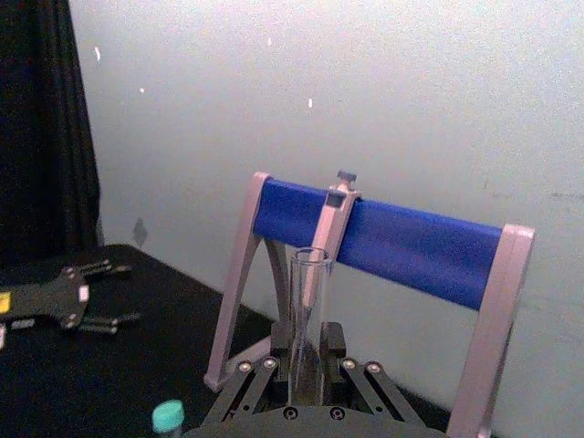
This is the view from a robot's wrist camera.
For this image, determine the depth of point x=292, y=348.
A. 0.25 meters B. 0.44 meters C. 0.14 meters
C
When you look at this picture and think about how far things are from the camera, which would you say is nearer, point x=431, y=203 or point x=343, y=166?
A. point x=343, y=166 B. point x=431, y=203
B
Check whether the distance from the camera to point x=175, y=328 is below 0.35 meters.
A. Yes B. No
B
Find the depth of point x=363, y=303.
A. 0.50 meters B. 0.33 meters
A
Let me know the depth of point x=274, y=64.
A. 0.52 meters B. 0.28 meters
A
